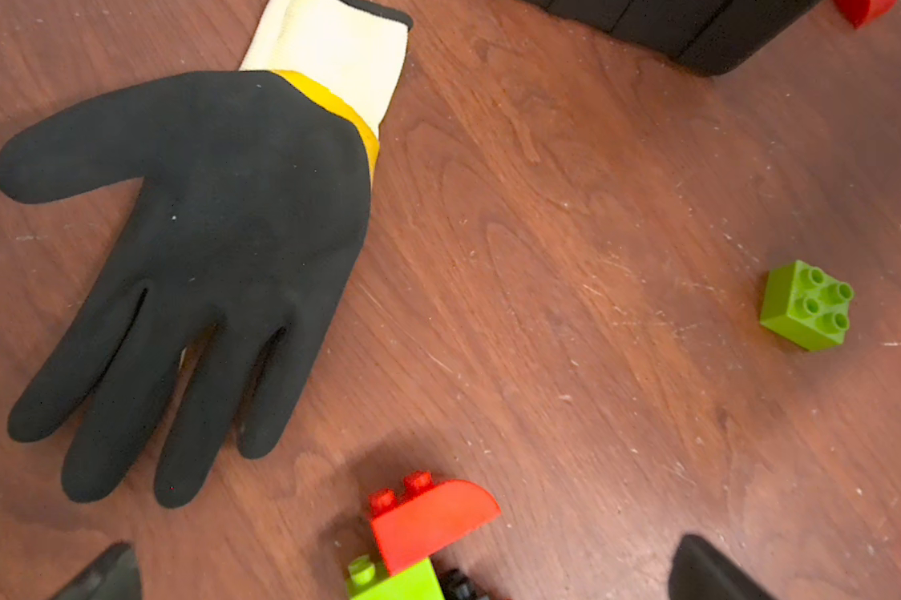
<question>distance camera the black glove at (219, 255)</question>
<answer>Roughly 23 centimeters</answer>
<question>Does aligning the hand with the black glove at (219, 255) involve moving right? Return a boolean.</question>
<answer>False</answer>
